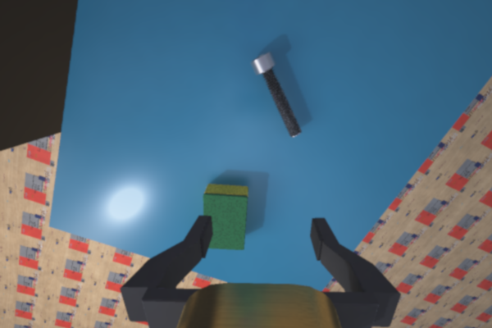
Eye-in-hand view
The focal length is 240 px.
Input: distance from fingertips to the sponge at pixel (x=226, y=215)? [metres] Round it.
Output: Around 0.24 metres.
Input: Which way and how far, on each of its three axes, should the hand travel to reach the bolt at pixel (x=276, y=92)? [metres] Round it.
Output: 0.02 metres right, 0.07 metres up, 0.22 metres forward.
Input: Which way is the spot at pixel (x=210, y=111), left or right of the gripper jaws?
Output: Left.
Input: Checking: how far is the spot at pixel (x=458, y=107) from my camera right now? [metres] Round it.
Output: Around 0.36 metres.
